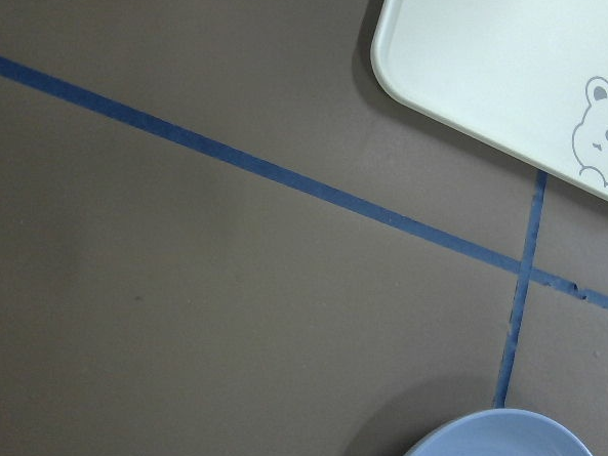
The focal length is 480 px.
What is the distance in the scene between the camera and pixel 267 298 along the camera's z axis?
27.9cm

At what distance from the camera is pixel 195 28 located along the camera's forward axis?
0.922 ft

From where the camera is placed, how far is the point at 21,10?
0.254m

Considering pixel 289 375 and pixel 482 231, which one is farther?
pixel 482 231

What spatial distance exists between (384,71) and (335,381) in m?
0.200

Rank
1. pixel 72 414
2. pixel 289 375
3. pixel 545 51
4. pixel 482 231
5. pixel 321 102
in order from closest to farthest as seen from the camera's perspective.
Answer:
pixel 72 414 < pixel 289 375 < pixel 321 102 < pixel 482 231 < pixel 545 51

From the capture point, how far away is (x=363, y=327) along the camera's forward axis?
29.7cm

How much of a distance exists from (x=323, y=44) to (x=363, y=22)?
0.115 feet

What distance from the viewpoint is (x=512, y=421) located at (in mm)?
302

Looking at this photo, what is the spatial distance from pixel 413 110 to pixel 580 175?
0.148 metres

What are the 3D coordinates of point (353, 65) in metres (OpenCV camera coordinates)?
(0.032, -0.107, 0.311)

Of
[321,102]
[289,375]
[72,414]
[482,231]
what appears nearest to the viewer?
[72,414]

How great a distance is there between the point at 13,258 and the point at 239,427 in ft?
0.486

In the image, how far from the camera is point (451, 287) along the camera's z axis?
1.049 feet

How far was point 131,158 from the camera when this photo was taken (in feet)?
0.861

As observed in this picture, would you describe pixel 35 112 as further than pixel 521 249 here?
No

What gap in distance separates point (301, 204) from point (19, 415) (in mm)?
183

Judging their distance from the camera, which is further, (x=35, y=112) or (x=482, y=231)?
(x=482, y=231)

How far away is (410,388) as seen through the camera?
303 mm

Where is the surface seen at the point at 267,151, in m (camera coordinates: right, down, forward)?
(-0.022, -0.046, 0.287)

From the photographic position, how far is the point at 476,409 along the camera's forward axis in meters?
0.316

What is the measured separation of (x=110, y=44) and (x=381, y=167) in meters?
0.176

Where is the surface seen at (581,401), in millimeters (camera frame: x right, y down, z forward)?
(203, 127, 346)
